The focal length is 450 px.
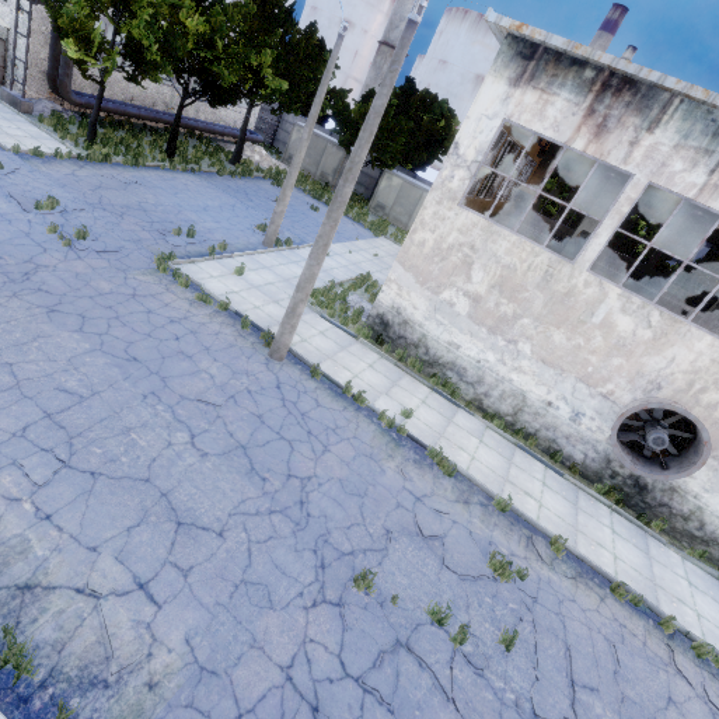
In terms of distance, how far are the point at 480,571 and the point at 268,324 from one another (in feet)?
28.6

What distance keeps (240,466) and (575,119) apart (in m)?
11.9

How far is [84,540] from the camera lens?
262 inches

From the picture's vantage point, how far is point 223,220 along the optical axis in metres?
19.7

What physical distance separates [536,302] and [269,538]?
9880 millimetres

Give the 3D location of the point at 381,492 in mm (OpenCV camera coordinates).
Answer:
(469, 2860, 10072)

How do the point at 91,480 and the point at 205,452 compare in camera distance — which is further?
the point at 205,452

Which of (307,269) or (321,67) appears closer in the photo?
(307,269)

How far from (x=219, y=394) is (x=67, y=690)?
5805mm

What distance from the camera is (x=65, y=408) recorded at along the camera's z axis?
8.26 m

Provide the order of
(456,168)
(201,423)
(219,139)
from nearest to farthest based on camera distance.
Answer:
(201,423), (456,168), (219,139)

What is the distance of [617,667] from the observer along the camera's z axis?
9.03 meters

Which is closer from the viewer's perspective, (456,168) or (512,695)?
(512,695)

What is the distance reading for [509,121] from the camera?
40.4ft

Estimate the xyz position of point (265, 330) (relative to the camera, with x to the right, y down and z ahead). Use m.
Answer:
(-2.82, -0.92, 13.26)

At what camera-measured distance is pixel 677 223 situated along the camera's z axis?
85.4ft

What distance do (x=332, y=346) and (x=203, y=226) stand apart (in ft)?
28.1

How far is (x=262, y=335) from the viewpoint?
13.0 metres

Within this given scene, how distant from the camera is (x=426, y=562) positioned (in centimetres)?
897

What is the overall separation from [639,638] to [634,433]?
5374 millimetres

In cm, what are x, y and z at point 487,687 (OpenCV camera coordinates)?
(199, 513, 759)

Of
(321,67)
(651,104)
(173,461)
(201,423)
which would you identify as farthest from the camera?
(321,67)

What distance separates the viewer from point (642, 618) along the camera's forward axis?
410 inches
